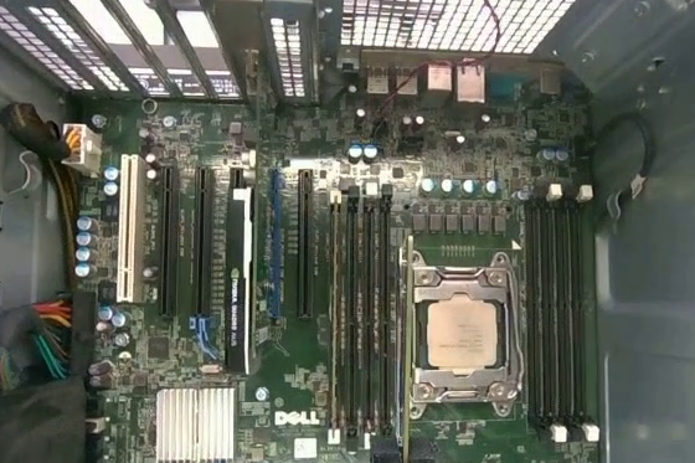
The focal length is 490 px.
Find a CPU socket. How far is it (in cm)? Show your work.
Location: (469, 359)
Edges: (466, 402), (467, 267)
Apparent size = √((467 − 466)² + (402 − 267)²) = 135 px
Physical size ≈ 8.2 cm
Depth = focal length × physical size ÷ apparent size = 490 × 8.2 ÷ 135 = 29.8 cm
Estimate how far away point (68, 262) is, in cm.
28.5
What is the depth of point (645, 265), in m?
0.27
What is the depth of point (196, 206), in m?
0.29
